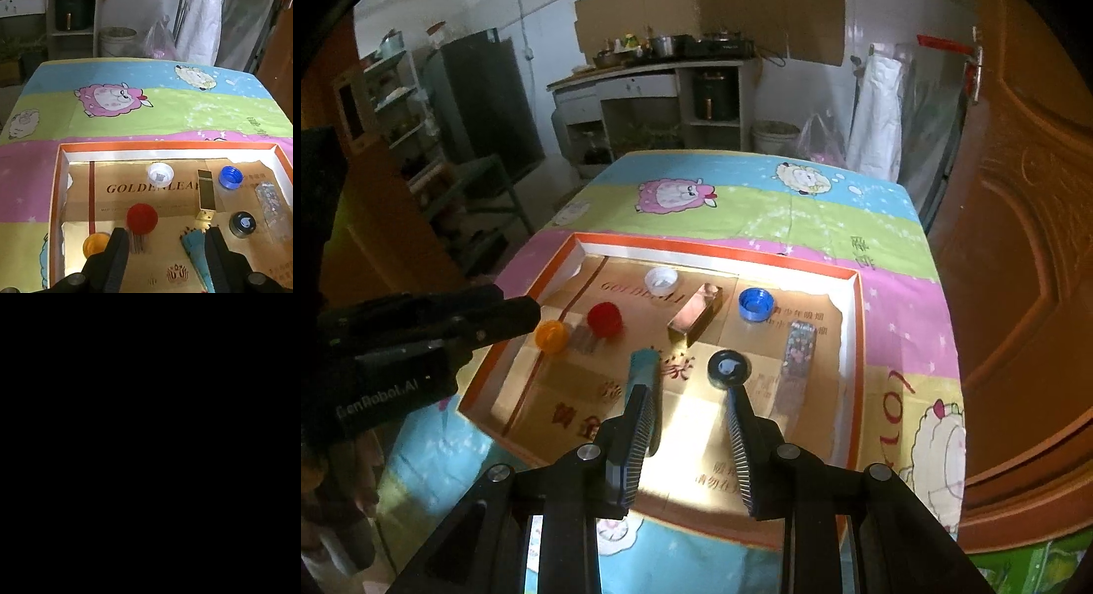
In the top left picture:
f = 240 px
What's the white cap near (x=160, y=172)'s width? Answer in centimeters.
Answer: About 3.1 centimeters.
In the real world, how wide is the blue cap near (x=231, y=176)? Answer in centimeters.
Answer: About 3.1 centimeters, judging by the image.
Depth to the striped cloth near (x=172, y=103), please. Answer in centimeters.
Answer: 39.4 centimeters from the camera.
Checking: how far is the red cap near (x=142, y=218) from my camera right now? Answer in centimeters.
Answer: That's 22.6 centimeters.
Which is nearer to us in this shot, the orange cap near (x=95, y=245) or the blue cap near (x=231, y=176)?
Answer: The orange cap is nearer the lens.
